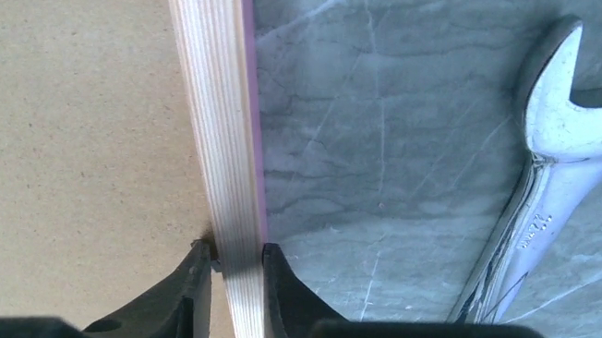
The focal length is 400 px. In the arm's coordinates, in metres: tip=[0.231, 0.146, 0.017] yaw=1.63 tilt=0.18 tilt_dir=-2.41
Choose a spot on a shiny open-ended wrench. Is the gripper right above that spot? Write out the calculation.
Shiny open-ended wrench: pixel (583, 132)
Spot straight below the gripper: (241, 236)
Offset right in the image: about 0.094 m
Offset up in the image: about 0.056 m
Image right, in the arm's axes = (cos(yaw), sin(yaw)) = (cos(1.63), sin(1.63)) = (-0.059, 0.998)
Image up, in the arm's axes = (-sin(yaw), cos(yaw)) = (-0.998, -0.059)
Move = offset right * image right + offset up * image up = 0.094 * (-0.059, 0.998) + 0.056 * (-0.998, -0.059) = (-0.061, 0.091) m
New position = tip + move = (0.231, 0.146) + (-0.061, 0.091) = (0.170, 0.237) m
Distance to move = sqrt((-0.061)^2 + 0.091^2) = 0.110 m
Lined up (within 0.02 m)? 0.110 >= 0.02, so no
